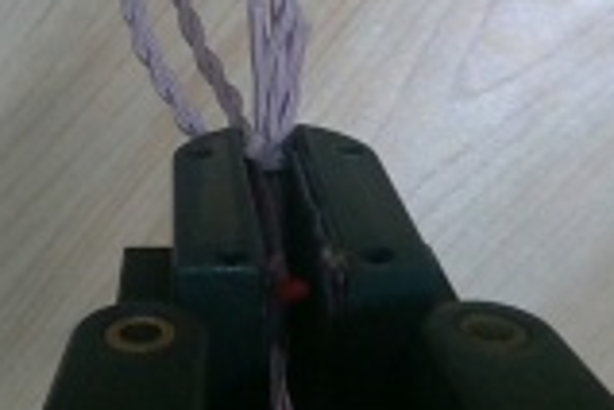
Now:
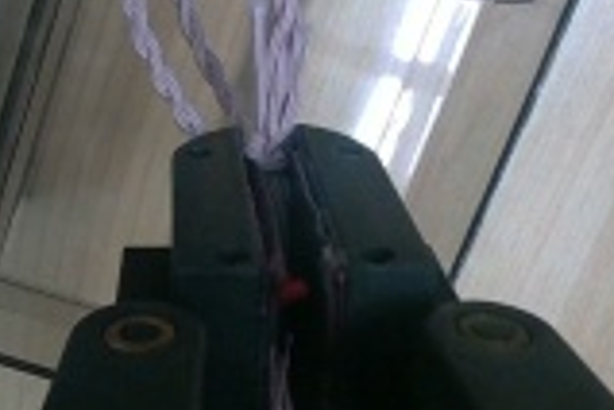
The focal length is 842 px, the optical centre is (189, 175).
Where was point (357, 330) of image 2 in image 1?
on the gripper
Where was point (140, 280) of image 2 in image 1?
on the gripper
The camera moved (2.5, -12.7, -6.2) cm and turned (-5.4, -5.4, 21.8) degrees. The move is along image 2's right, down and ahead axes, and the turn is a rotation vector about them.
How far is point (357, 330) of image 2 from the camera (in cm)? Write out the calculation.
Same point in image 1: it moves with the camera, so can't triangulate
Depth ~ 8.1 cm
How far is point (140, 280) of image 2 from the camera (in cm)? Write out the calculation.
Same point in image 1: it moves with the camera, so can't triangulate
Depth ~ 9.2 cm
